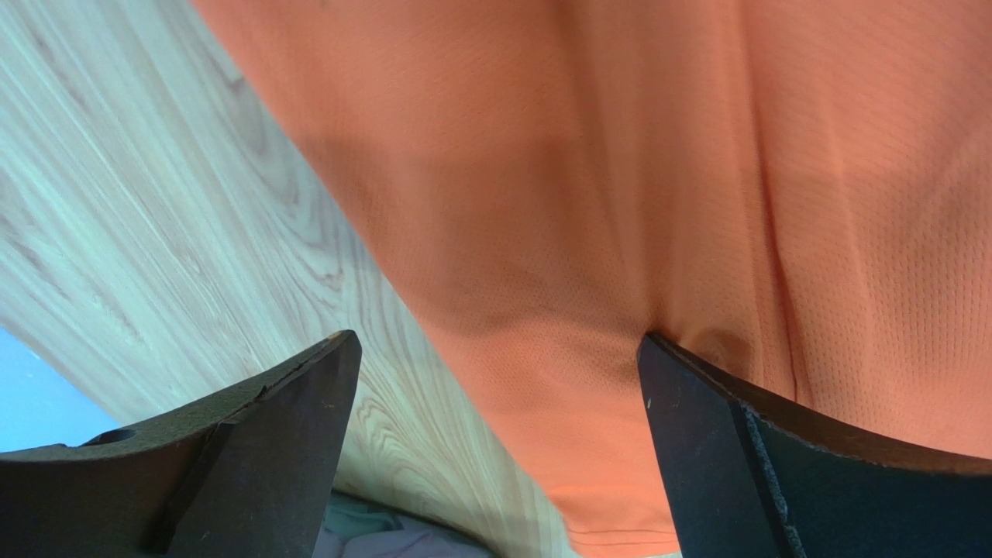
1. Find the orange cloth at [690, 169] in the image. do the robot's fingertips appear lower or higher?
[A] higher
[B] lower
B
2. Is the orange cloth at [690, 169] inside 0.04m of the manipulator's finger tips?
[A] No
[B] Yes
A
